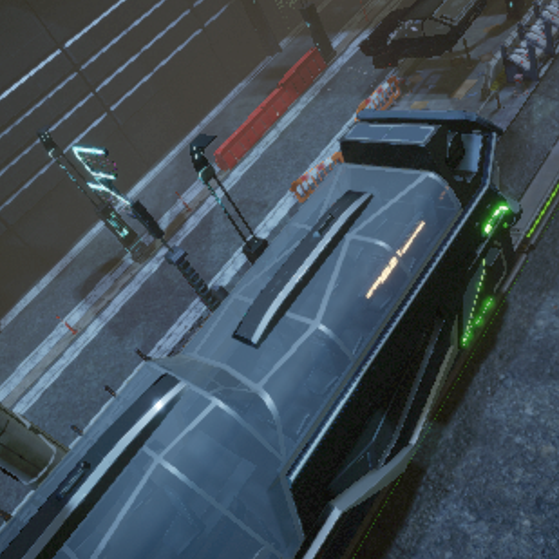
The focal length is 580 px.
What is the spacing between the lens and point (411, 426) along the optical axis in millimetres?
10551

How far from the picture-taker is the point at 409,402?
407 inches

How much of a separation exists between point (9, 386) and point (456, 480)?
1443 cm

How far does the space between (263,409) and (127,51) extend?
61.3 feet

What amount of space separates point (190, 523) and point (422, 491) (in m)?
5.75

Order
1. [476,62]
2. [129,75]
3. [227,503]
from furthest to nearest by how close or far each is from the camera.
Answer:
[129,75] > [476,62] > [227,503]

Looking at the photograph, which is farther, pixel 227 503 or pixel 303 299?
pixel 303 299

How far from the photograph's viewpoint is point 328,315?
35.9 feet

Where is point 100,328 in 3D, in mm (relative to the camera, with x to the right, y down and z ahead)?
(-5809, 1581, 19049)

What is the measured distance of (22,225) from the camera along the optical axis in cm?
2240

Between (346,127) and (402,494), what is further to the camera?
(346,127)

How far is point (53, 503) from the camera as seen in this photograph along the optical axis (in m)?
7.31

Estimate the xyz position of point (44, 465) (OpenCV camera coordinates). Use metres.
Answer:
(-4.08, 3.24, 10.22)

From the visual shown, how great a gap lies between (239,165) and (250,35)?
9.20 m

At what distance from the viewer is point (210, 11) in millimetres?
25866

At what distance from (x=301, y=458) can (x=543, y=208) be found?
33.2 ft

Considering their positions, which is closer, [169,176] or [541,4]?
[541,4]

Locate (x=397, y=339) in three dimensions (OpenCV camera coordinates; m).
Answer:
(1.95, 0.98, 9.48)

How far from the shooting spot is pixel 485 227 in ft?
35.9

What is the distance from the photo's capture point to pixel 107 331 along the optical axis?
18727 millimetres

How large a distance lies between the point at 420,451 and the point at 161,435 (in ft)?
21.0

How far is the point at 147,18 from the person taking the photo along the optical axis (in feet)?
78.4

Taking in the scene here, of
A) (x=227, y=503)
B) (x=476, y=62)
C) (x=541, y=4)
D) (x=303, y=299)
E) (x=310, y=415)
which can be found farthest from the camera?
(x=476, y=62)
